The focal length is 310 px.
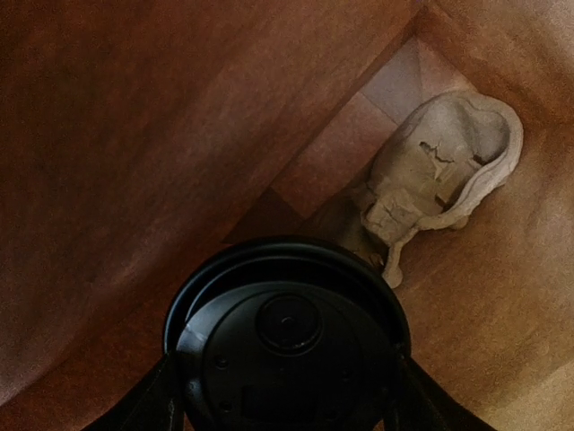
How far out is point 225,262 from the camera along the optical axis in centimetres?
9.1

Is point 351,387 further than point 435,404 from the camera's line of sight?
Yes

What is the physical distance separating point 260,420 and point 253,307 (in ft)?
0.13

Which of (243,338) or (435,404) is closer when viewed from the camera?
(435,404)

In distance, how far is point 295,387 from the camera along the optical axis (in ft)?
0.27

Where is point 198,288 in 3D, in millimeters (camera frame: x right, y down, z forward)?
(-25, 23, 90)

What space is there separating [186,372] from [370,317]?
0.06m

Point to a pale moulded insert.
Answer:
[444, 171]

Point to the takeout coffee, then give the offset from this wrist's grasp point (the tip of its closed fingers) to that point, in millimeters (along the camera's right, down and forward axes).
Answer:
(287,337), offset (1, -16, -10)

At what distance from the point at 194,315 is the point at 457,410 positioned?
0.08 m

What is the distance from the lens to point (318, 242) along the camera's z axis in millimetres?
92

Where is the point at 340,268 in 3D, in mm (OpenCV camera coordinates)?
(18, 17, 91)

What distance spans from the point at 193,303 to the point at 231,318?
14 millimetres

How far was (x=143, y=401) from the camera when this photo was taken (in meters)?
0.06

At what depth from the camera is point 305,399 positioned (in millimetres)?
82

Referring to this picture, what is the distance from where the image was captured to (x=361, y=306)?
8.4 centimetres

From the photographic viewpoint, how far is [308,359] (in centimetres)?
8.3

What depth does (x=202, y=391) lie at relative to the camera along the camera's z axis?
0.08 meters
